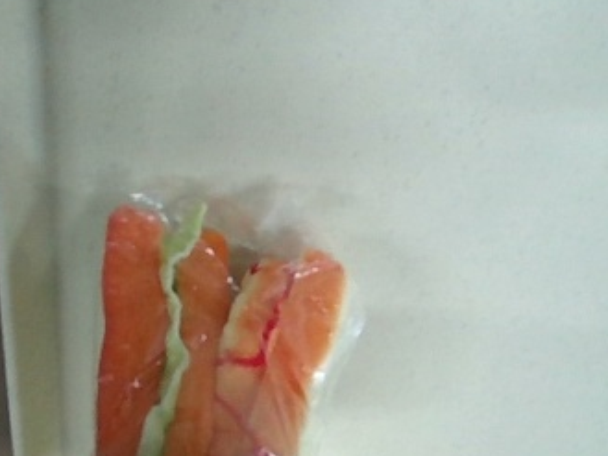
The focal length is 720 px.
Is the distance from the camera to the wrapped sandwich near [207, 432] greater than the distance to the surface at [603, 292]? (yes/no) no
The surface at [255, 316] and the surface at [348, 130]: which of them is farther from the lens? the surface at [348, 130]
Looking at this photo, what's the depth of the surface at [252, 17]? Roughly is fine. approx. 6 in
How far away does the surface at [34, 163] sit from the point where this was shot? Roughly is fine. approx. 7 in
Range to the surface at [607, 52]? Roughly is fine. approx. 7 in
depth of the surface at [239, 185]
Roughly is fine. approx. 7 in
